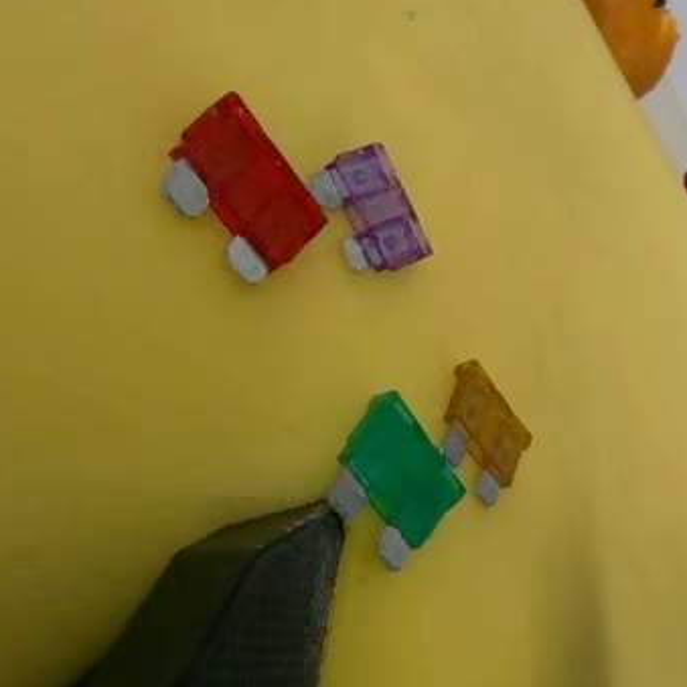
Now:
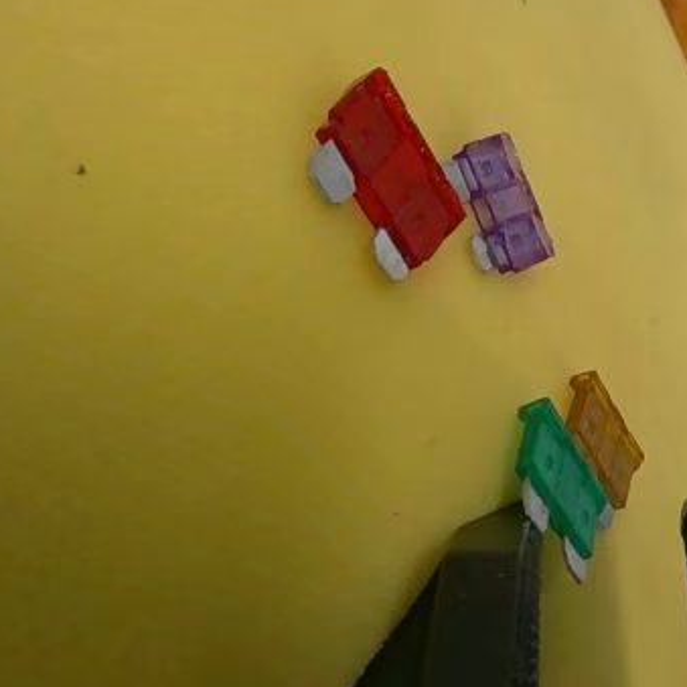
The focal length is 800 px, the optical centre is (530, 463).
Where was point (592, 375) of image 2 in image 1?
[474, 364]
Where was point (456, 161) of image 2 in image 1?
[328, 171]
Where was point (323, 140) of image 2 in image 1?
[175, 160]
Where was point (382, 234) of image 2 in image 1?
[237, 241]
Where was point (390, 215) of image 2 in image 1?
[246, 224]
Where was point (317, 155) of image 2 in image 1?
[170, 173]
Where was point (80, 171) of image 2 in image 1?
out of view
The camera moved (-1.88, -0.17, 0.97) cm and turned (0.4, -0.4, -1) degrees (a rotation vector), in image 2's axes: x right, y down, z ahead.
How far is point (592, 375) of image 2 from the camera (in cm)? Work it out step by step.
Same point in image 1: (474, 364)
Lens distortion: small
Corrected for the turn = (474, 364) rotated by (-0.4, 0.4, 1) degrees = (481, 369)
Parallax in x = 481 - 592 = -111 px
Pixels from centre = 481 - 530 = -49 px
Depth = (focal length × move right - pixels from centre × move ahead) / parallax = (800 × (-1.88) - (-49) × 0.97) / (-111) = (-1504 - (-47.53)) / (-111) = -1456.47 / (-111) = 13.1 cm
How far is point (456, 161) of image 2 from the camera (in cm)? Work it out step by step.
Same point in image 1: (328, 171)
Lens distortion: small
Corrected for the turn = (328, 171) rotated by (-0.4, 0.4, 1) degrees = (339, 174)
Parallax in x = 339 - 456 = -117 px
Pixels from centre = 339 - 530 = -191 px
Depth = (focal length × move right - pixels from centre × move ahead) / parallax = (800 × (-1.88) - (-191) × 0.97) / (-117) = (-1504 - (-185.27)) / (-117) = -1318.73 / (-117) = 11.3 cm
